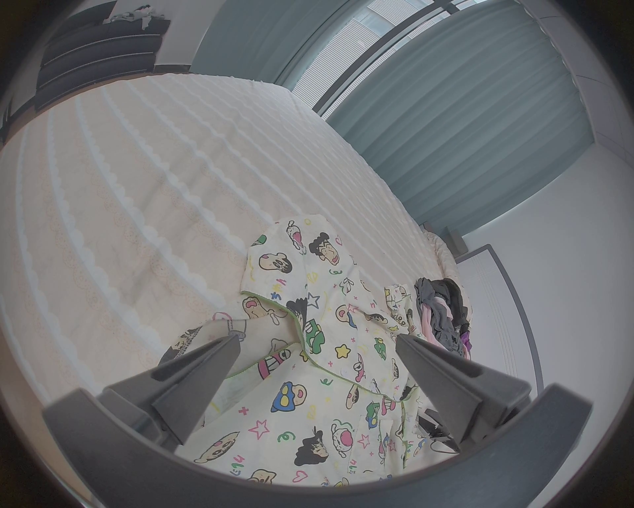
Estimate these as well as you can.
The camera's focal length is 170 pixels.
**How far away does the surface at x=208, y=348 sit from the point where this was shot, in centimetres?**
About 7.0 cm

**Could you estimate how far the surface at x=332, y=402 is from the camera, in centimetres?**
About 19.2 cm

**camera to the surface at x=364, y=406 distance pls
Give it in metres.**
About 0.215 m

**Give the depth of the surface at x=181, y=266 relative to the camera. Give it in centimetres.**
About 16.3 cm

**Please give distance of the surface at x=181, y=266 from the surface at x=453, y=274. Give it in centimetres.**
About 126.2 cm

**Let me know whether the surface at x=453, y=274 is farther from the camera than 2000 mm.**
Nope

